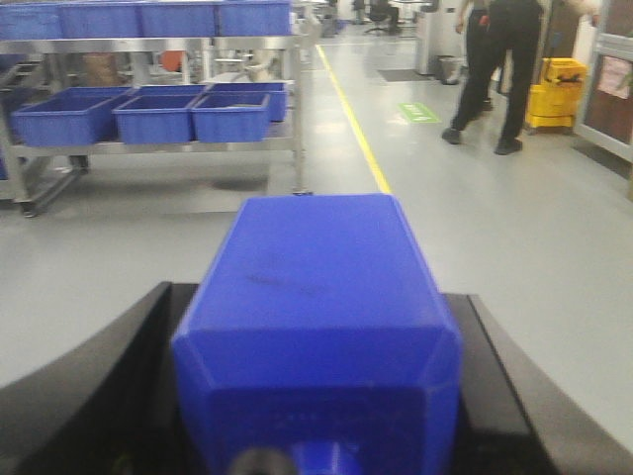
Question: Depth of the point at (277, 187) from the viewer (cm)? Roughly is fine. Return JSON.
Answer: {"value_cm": 275}

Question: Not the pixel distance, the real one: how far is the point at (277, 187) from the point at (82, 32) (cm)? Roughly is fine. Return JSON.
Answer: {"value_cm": 120}

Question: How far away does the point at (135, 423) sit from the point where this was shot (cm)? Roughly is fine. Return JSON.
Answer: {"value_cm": 8}

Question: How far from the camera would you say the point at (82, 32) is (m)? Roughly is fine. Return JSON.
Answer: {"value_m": 2.25}

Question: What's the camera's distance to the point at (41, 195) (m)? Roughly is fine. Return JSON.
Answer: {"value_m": 2.54}

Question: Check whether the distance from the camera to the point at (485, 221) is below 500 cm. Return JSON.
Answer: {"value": true}

